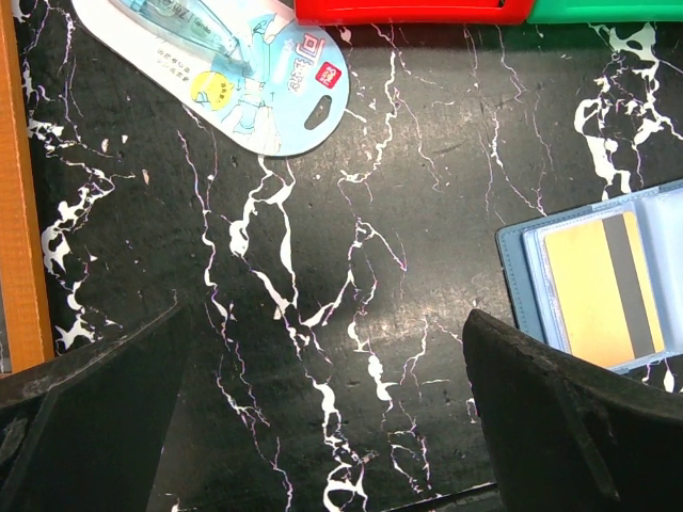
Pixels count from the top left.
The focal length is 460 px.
Operator: Quick one: depth of pixel (606,365)?
Robot: About 27.2 centimeters.
Operator: From the camera, how far is pixel (177,26)?
Robot: Approximately 24.2 centimeters.
Operator: Along the viewing direction, how far away is pixel (58,347)?
Robot: Somewhere near 26.4 centimeters.
Operator: Tell me how far into the scene pixel (575,173) sits, measured from the camera.
Robot: Roughly 27.5 centimeters.
Operator: How far does the camera sit from pixel (120,140)?
Robot: 25.8 centimeters or so.
Operator: Estimate how far from the lens pixel (544,208) is.
Robot: The depth is 27.6 centimeters.
Operator: Quick one: depth of pixel (318,52)?
Robot: I'd estimate 25.9 centimeters.
